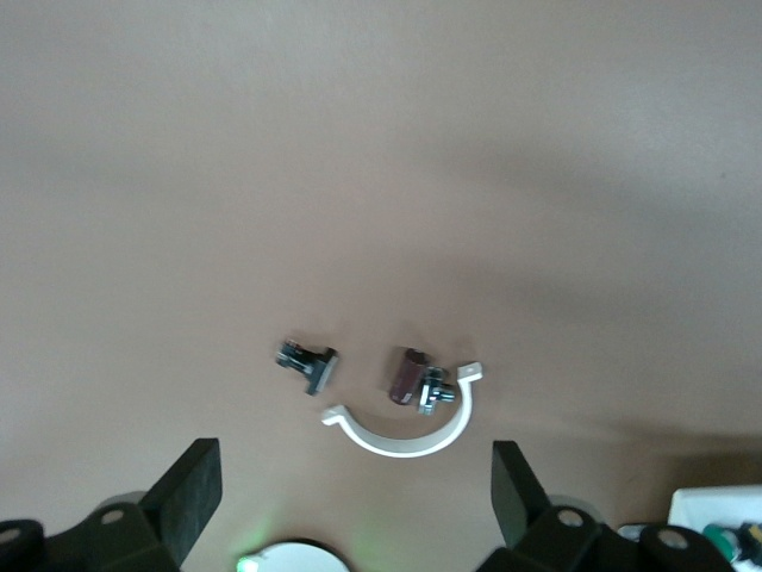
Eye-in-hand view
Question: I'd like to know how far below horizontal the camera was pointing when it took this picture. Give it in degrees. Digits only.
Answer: 67

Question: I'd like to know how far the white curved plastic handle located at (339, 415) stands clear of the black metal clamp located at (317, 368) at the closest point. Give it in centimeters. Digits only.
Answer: 3.8

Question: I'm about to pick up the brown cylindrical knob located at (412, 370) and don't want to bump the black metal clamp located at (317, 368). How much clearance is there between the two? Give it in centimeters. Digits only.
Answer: 6.9

